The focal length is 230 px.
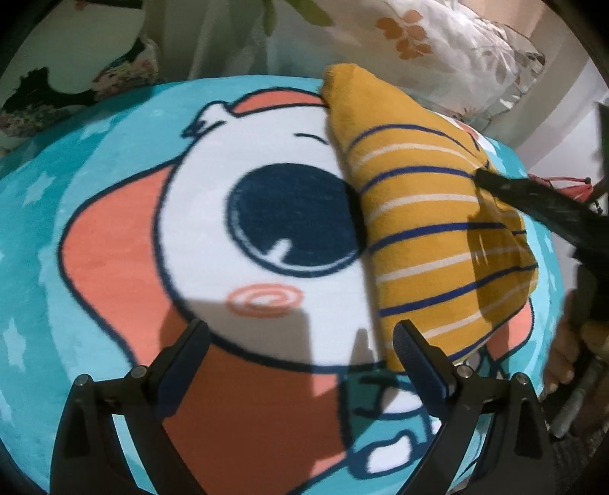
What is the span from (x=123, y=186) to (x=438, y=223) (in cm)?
23.4

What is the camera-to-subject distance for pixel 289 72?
0.793ft

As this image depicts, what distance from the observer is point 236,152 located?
0.17 m

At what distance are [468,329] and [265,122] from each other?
237mm

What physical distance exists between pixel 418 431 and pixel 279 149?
10.13 inches

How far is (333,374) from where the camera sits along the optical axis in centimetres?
13.4

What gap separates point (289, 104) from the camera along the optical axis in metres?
0.21

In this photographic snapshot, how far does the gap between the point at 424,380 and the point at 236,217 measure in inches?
5.67

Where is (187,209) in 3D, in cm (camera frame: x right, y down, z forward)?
(-8.0, -3.2, 14.9)

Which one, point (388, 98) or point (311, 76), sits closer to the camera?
point (388, 98)

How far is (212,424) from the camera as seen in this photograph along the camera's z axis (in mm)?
108

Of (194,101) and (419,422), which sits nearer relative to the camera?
(419,422)

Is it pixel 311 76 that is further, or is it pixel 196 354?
pixel 311 76

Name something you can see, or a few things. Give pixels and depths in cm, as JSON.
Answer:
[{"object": "cartoon blanket", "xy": [113, 236], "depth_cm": 13.1}]

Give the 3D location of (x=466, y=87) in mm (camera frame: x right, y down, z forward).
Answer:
(256, -260, 225)

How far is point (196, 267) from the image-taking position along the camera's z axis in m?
0.14

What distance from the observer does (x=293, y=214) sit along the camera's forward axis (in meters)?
0.17

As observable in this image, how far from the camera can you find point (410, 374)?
85mm
